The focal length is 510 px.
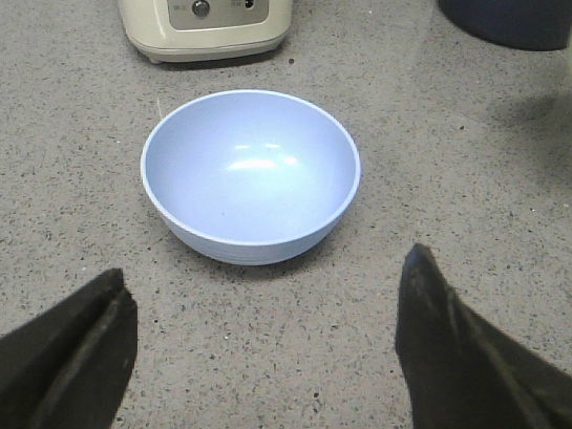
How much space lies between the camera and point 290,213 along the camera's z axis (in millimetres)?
349

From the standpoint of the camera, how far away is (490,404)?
80 mm

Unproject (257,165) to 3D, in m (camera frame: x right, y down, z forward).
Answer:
(-0.020, -0.036, 0.369)

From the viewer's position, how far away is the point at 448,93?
455mm

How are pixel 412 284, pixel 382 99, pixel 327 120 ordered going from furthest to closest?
pixel 382 99, pixel 327 120, pixel 412 284

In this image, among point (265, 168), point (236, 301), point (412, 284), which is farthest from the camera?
point (265, 168)

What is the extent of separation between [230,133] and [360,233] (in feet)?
0.379

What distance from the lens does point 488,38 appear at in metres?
0.512

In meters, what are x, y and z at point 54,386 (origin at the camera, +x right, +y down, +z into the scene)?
(-0.035, 0.026, 0.079)

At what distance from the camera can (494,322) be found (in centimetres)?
31.3

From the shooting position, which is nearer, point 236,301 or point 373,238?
point 236,301

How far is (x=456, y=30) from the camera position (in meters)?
0.524

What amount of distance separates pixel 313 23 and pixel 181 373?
37.8cm

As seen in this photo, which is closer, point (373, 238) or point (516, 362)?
point (516, 362)

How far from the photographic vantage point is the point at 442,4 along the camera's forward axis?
54.5cm

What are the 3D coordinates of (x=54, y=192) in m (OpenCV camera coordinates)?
(-0.162, -0.016, 0.359)

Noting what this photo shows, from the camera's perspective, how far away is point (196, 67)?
46.2 centimetres

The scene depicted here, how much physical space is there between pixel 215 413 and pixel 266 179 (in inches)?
6.29

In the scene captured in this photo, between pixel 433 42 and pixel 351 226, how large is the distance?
10.07 inches

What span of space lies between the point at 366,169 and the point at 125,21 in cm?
24.5

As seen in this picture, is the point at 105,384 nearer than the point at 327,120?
Yes

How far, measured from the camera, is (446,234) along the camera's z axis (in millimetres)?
354

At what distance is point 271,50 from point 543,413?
0.455 meters
